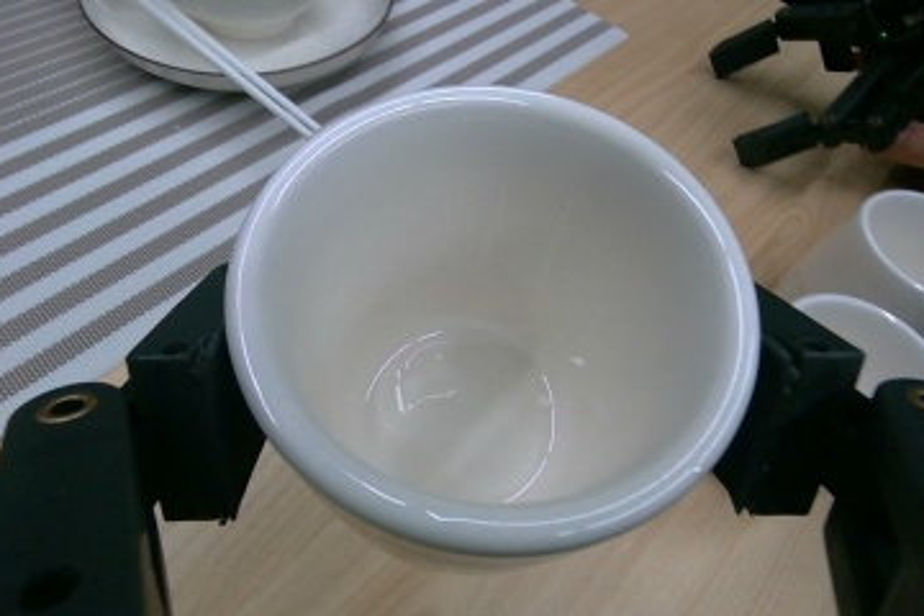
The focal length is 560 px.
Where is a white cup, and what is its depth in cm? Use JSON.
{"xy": [488, 309], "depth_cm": 12.9}
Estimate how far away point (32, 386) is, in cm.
22.2
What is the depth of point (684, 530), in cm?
22.2
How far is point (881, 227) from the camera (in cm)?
24.1
